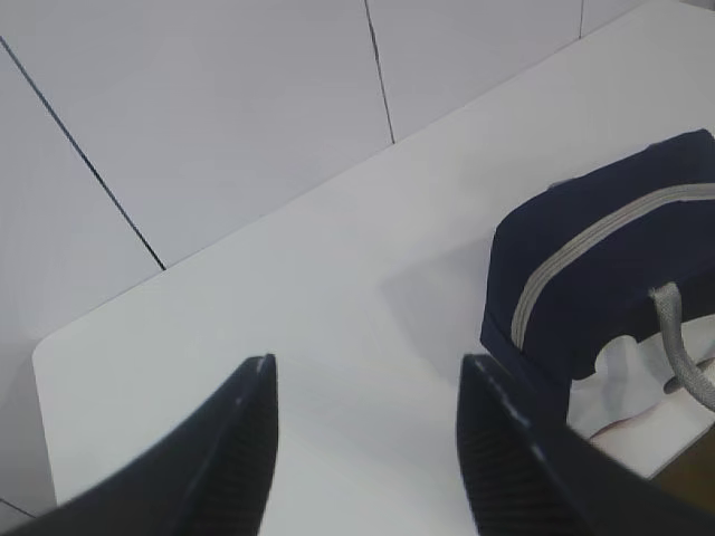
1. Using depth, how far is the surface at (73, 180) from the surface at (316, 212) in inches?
12.4 inches
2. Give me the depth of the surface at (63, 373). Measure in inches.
27.2 inches
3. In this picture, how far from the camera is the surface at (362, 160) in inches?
34.0 inches
